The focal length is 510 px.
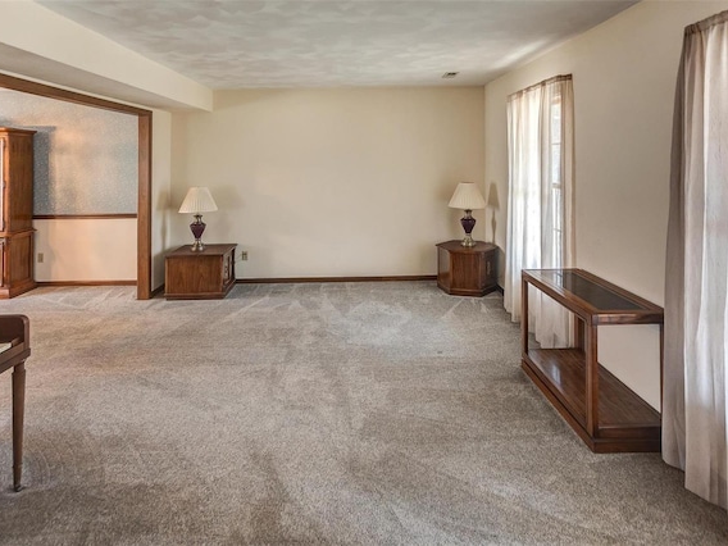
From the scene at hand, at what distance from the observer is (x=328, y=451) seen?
8.36 ft

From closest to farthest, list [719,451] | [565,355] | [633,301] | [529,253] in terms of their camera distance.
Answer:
1. [719,451]
2. [633,301]
3. [565,355]
4. [529,253]

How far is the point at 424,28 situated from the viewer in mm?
3831

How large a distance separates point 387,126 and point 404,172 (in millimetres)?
644

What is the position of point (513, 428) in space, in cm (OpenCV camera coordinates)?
(82, 85, 276)

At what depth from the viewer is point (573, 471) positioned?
2.33 metres

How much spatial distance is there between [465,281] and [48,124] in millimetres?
5657

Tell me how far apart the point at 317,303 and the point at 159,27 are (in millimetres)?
3096

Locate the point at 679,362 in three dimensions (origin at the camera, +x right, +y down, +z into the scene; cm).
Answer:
(144, 41, 228)

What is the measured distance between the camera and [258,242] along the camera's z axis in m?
6.86

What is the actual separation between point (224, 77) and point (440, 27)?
2861 mm

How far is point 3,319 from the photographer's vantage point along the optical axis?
7.38 ft

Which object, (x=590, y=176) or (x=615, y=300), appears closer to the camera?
(x=615, y=300)

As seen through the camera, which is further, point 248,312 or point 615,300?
point 248,312

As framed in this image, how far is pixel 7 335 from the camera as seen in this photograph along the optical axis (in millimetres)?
2245

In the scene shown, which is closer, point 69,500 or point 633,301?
point 69,500

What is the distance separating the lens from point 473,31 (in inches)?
154

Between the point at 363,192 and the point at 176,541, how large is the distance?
537cm

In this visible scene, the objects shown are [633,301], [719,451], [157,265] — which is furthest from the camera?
[157,265]

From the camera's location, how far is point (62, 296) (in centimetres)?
616

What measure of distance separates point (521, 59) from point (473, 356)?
295cm

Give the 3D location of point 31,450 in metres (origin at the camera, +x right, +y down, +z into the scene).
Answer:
(-1.68, 0.90, 2.58)

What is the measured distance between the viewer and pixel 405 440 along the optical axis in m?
2.65
